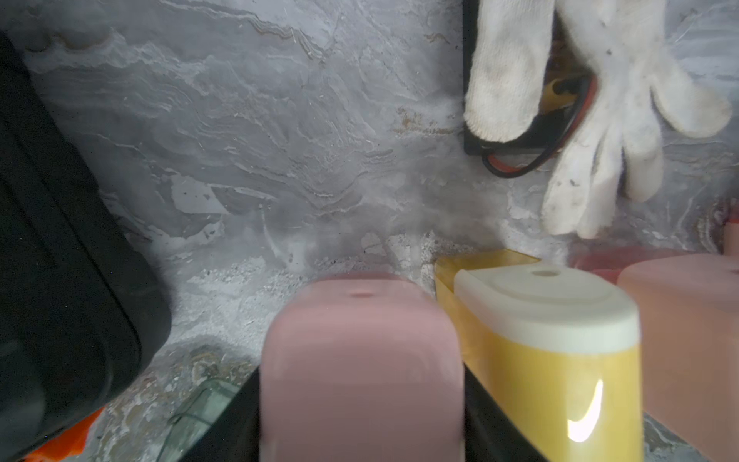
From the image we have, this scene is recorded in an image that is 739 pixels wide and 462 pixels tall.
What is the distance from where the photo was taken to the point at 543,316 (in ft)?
0.253

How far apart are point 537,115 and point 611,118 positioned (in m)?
0.030

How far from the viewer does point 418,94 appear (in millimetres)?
152

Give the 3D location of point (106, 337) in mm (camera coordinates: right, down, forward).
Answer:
(-102, 44, 103)

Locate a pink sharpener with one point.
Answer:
(360,340)

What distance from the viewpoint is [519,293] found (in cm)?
8.7

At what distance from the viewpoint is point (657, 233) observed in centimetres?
15.7

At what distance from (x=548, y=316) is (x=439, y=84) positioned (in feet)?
0.416

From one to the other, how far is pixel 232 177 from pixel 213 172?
0.037 ft

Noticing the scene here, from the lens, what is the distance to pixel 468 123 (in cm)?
11.9

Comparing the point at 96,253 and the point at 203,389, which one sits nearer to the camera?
the point at 96,253

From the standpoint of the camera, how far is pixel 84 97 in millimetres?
149

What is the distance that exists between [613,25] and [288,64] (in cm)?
17.2

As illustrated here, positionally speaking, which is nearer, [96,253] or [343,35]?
[96,253]

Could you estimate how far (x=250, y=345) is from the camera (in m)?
0.157

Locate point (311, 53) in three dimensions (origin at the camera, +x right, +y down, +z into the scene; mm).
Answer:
(-30, -90, 150)

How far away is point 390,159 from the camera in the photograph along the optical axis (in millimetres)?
154
